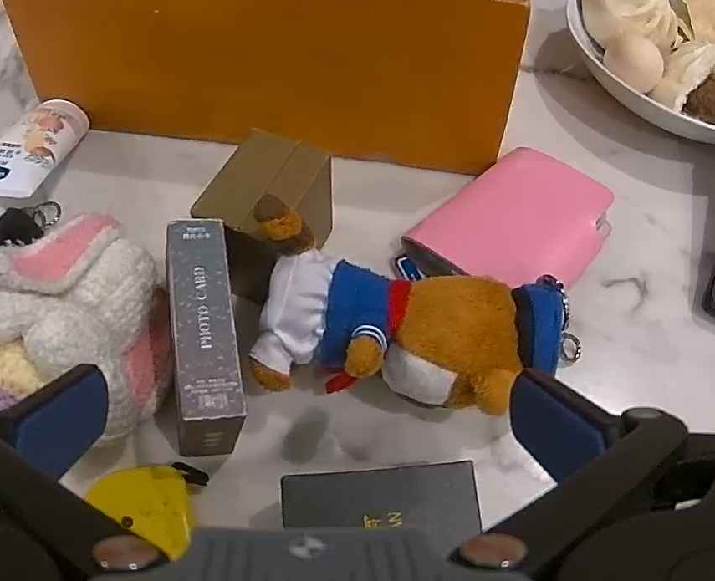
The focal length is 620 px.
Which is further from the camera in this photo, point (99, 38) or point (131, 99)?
point (131, 99)

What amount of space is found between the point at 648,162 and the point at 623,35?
90mm

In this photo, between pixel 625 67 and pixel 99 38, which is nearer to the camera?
pixel 99 38

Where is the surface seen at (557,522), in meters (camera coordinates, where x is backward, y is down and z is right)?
(-0.066, 0.027, 0.023)

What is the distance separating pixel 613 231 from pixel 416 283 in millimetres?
161

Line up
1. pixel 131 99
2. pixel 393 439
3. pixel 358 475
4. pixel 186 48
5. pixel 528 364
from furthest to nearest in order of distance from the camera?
pixel 131 99, pixel 186 48, pixel 393 439, pixel 528 364, pixel 358 475

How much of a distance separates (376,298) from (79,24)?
23.1 centimetres

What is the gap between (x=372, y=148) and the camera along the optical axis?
1.200 ft

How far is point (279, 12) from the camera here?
0.292 m

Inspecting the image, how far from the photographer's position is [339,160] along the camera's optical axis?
0.378 metres

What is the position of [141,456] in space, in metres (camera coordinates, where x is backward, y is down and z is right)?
(-0.274, 0.079, -0.099)

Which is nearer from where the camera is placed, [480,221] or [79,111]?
[480,221]

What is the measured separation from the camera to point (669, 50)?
1.273ft

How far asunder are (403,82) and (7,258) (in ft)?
0.708

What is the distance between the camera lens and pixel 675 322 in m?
0.322

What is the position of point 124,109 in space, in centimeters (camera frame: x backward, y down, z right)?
(-36.4, -11.2, -14.6)

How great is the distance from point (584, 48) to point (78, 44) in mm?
334

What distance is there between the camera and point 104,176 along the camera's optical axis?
364mm

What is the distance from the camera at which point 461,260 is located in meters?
0.309

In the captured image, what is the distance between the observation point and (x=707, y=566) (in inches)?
2.12

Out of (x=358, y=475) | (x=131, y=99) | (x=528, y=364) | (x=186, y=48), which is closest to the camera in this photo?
(x=358, y=475)

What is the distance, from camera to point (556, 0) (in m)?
0.495

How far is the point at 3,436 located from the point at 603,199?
1.055 ft
